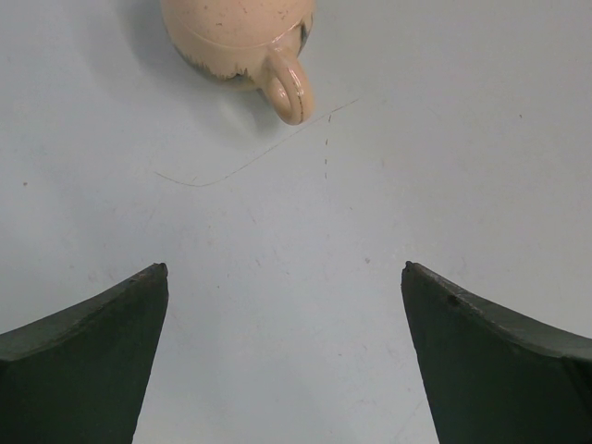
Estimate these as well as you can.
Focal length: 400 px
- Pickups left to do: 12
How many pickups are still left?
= 12 pickups
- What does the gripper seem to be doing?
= Possibly approaching a mug
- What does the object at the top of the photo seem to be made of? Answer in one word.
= Ceramic
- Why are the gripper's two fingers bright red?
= They aren't red; they're black
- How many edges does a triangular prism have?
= Nine edges
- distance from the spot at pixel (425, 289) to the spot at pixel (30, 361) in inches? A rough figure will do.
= 4
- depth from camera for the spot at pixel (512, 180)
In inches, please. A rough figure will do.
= 13
